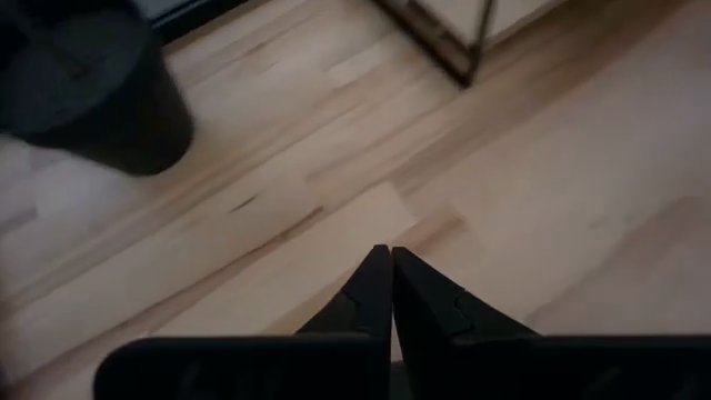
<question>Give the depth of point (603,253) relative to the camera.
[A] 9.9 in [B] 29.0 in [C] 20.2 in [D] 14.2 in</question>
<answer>A</answer>
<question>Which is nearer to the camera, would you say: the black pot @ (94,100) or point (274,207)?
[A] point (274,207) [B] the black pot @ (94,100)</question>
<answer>B</answer>
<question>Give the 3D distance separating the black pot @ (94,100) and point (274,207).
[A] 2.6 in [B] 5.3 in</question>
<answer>B</answer>
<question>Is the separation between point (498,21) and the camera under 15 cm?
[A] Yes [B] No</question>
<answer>B</answer>
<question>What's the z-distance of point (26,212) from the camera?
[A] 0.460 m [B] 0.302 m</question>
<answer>B</answer>
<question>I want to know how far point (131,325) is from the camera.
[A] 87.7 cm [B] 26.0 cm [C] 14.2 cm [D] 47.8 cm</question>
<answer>B</answer>
